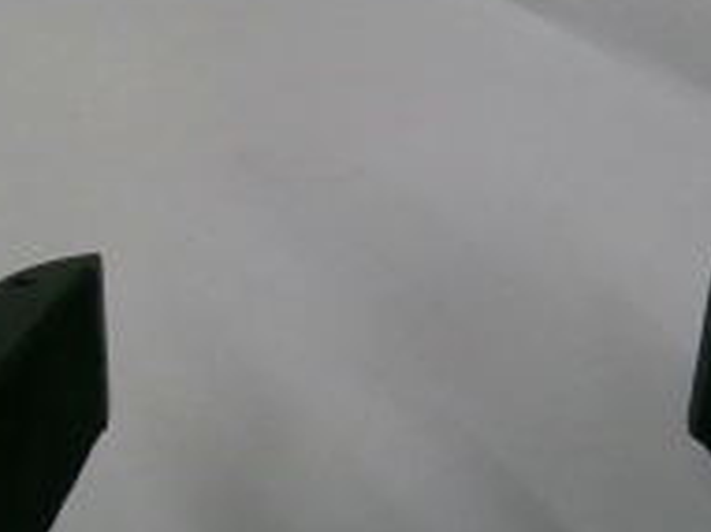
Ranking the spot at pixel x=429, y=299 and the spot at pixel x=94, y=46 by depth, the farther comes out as the spot at pixel x=94, y=46.
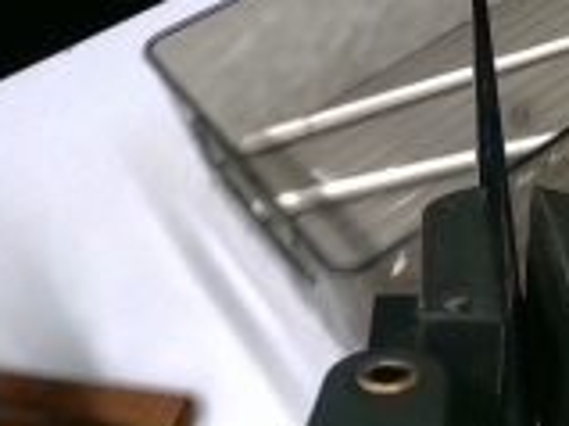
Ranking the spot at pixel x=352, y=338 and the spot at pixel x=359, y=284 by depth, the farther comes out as the spot at pixel x=352, y=338.
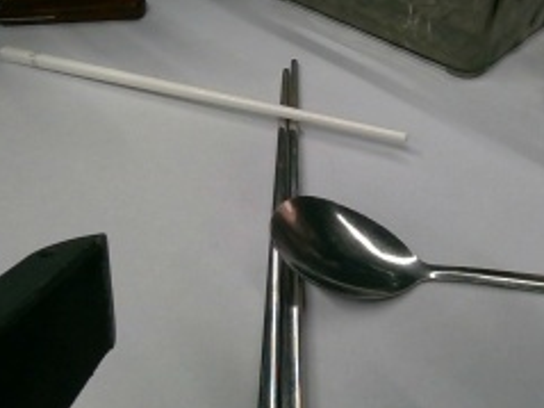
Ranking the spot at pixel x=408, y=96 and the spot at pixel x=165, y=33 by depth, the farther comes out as the spot at pixel x=165, y=33.
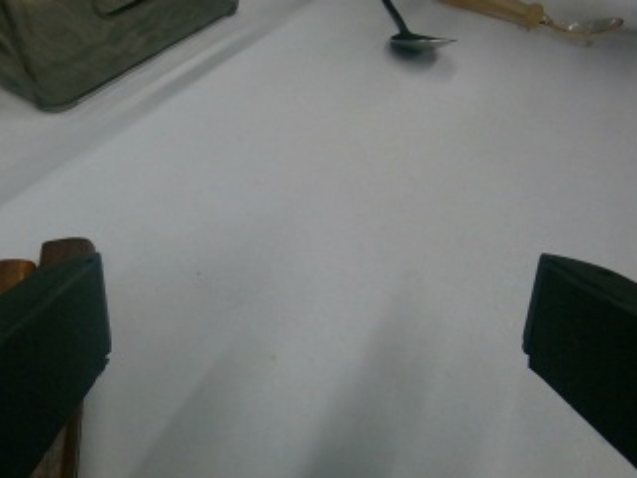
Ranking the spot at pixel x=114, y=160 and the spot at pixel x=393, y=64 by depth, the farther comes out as the spot at pixel x=393, y=64.
